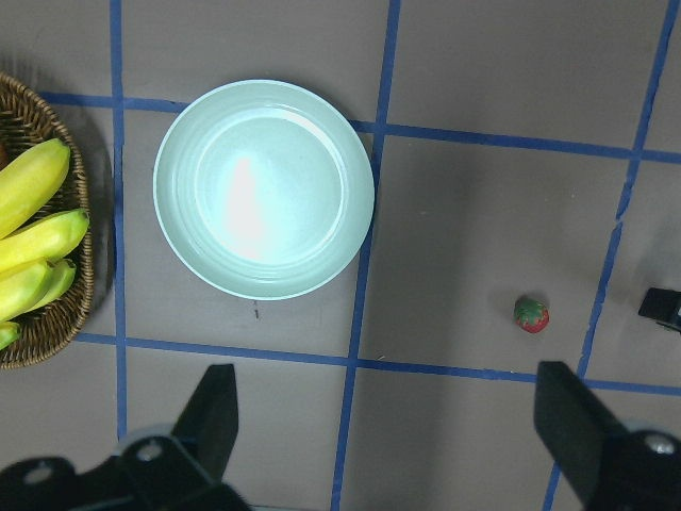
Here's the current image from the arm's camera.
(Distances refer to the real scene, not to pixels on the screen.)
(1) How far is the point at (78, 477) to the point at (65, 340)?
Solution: 42.3 centimetres
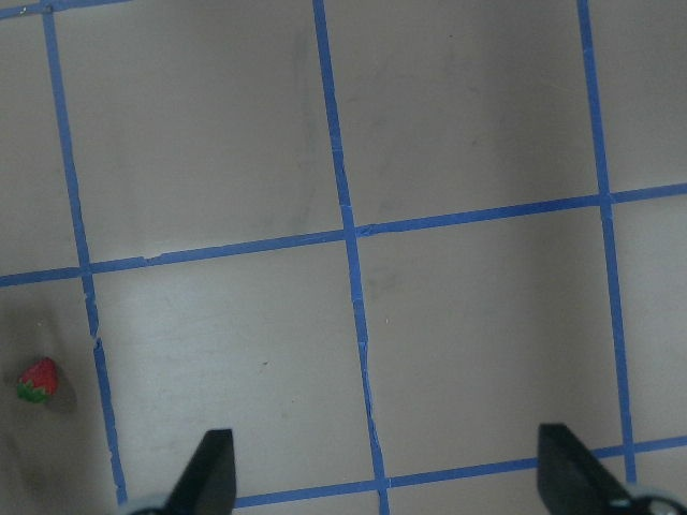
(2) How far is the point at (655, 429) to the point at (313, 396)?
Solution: 32.5 centimetres
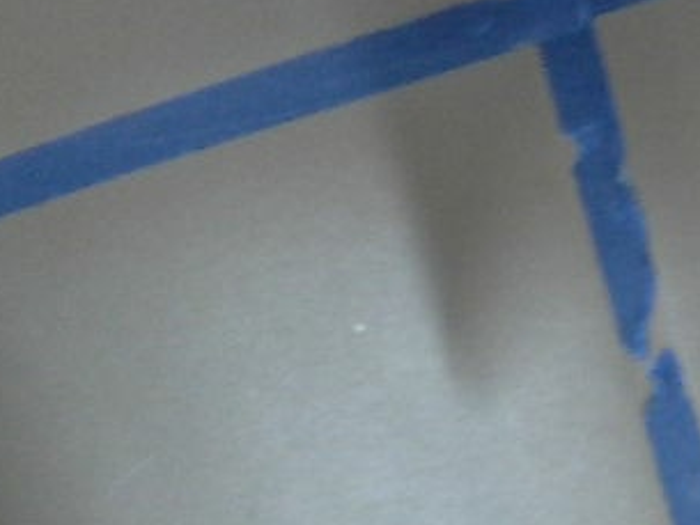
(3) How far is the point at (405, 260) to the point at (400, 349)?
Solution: 1.7 centimetres
